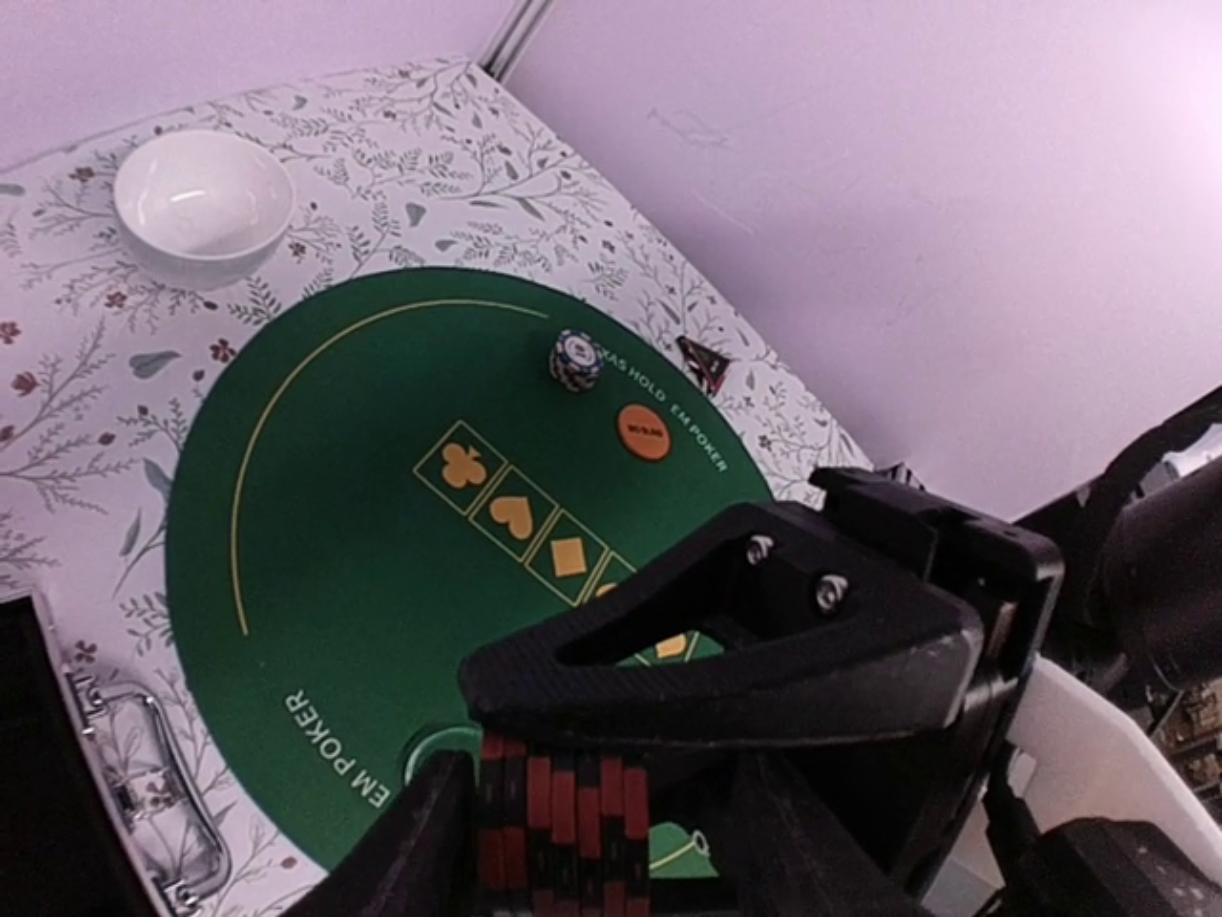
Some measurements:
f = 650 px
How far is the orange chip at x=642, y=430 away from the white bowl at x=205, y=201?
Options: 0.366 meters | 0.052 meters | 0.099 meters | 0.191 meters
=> 0.366 meters
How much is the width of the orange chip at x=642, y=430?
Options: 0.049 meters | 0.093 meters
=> 0.049 meters
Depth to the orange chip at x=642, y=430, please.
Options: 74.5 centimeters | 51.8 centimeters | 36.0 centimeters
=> 51.8 centimeters
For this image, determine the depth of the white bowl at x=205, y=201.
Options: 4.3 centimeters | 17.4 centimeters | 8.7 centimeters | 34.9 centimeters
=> 34.9 centimeters
